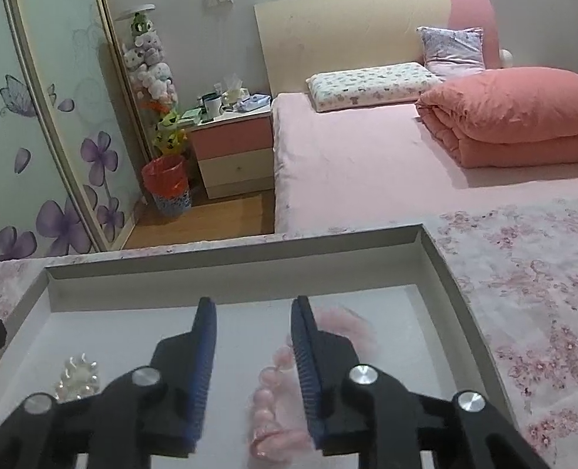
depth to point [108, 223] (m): 1.68
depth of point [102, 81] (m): 1.69
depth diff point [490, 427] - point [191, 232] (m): -1.76
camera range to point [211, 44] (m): 1.87
